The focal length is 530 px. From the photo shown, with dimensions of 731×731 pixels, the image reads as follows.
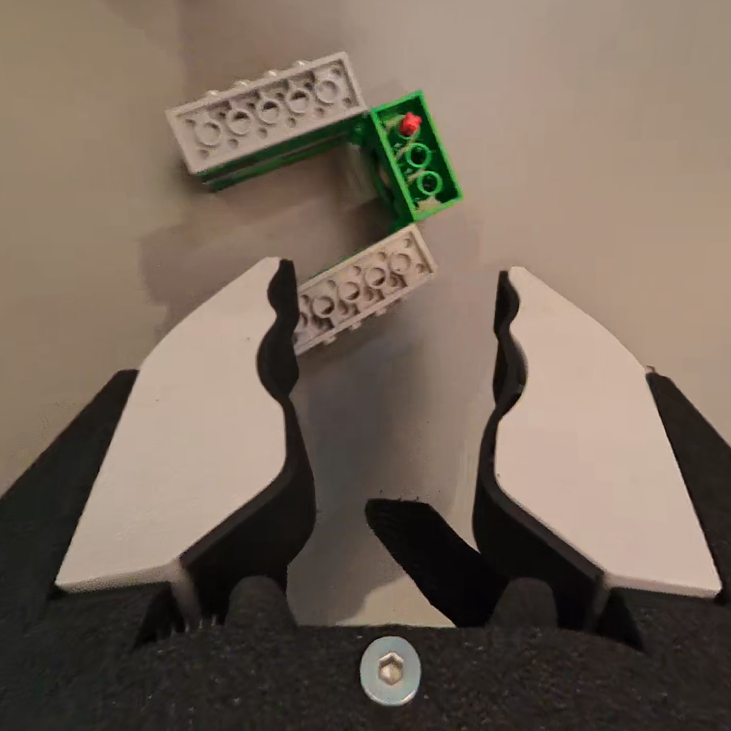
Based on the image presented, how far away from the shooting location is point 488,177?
0.174 m

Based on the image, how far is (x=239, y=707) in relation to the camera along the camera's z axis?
2.02 inches

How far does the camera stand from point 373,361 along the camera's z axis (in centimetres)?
17.9

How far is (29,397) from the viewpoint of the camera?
0.542 ft

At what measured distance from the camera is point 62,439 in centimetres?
8.2

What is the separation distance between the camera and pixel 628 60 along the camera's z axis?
0.570ft

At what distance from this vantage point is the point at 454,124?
16.9 centimetres

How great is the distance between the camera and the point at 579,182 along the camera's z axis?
0.179m
